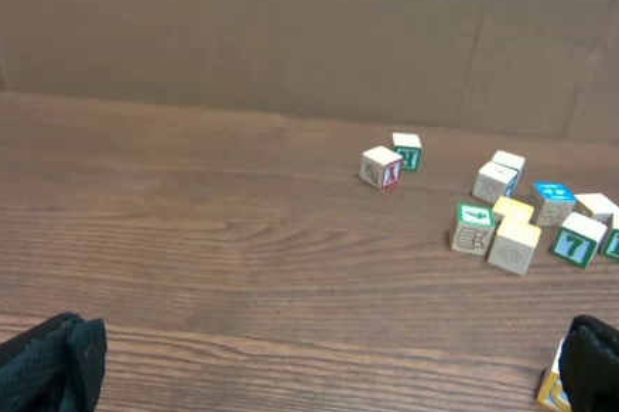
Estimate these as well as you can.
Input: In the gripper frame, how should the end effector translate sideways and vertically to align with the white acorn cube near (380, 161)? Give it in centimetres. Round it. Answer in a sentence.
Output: In gripper coordinates, pointing the fingers straight at the white acorn cube near (380, 161) calls for a shift of 7 centimetres to the right and 11 centimetres down.
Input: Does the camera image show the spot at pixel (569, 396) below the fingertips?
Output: Yes.
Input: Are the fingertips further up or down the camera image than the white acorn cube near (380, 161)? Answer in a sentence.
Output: The fingertips are further down in the camera image.
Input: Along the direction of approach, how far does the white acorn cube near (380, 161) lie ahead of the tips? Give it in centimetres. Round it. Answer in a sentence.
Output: The white acorn cube near (380, 161) lies ahead of the gripper tips, along the gripper axis, by 35 centimetres.
